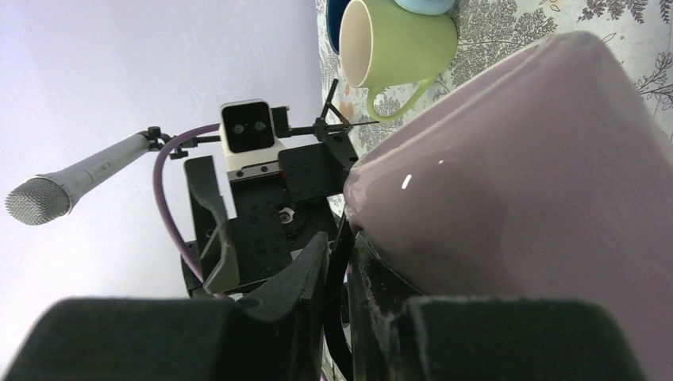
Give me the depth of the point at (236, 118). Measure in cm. Roughly 28.6 cm from the viewpoint.
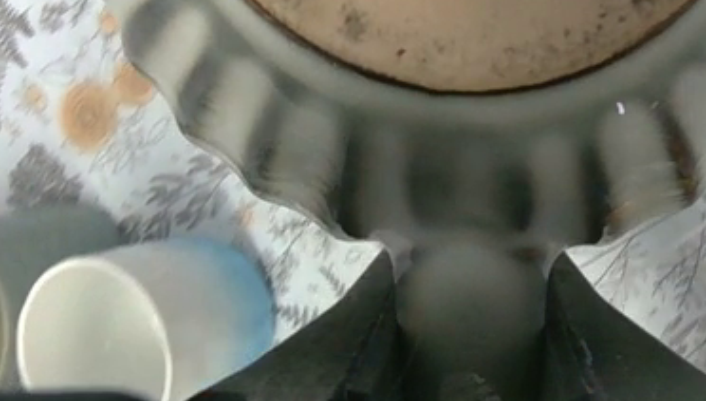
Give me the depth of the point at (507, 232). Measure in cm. Roughly 10.2 cm from the viewpoint.
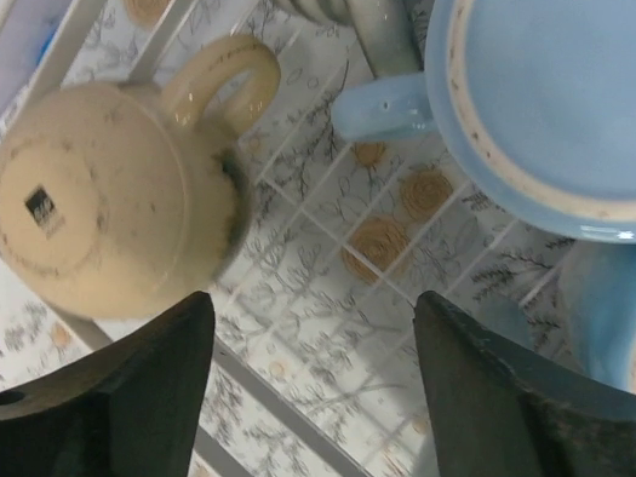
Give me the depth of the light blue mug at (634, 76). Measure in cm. Roughly 12.8 cm from the viewpoint.
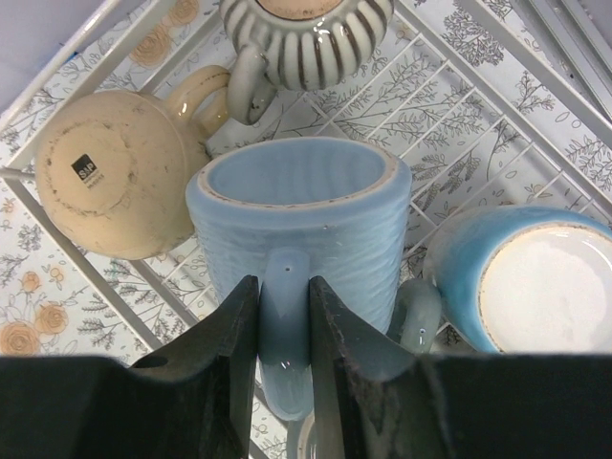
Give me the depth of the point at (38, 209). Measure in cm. Roughly 24.7 cm from the viewpoint.
